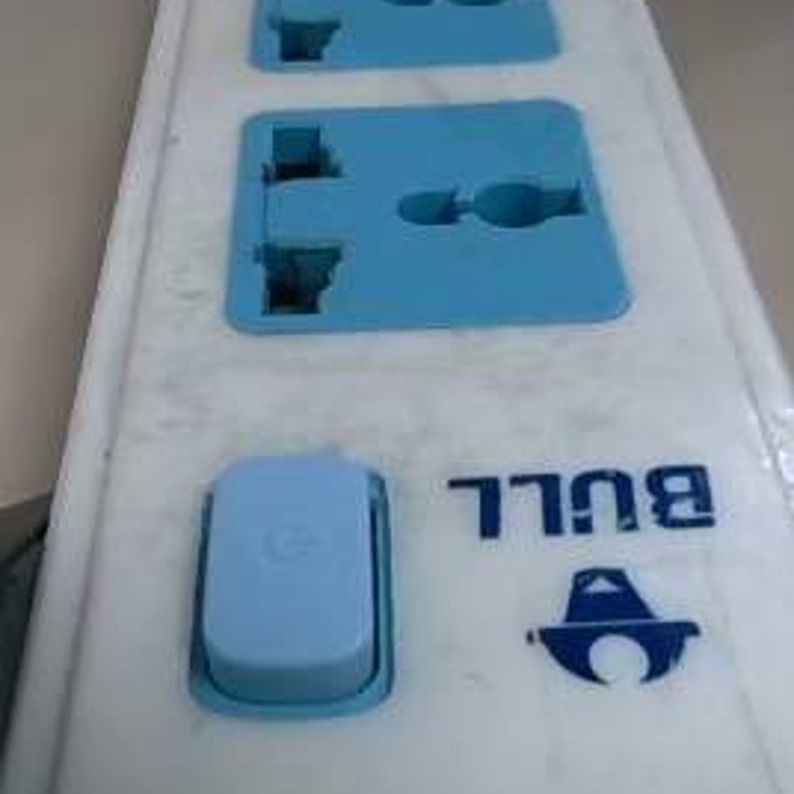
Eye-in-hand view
A mislabeled point sits on the blue button @ [291, 582] although it was supposed to mark the power strip @ [463, 697]. Is the mistake an offset to the left or right? Format: JSON
Answer: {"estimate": "left"}
Suppose a bug flipped the camera feed horizontally. Would the power strip @ [463, 697] then show up to the left or right of the blue button @ [291, 582]? Format: JSON
Answer: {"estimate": "left"}
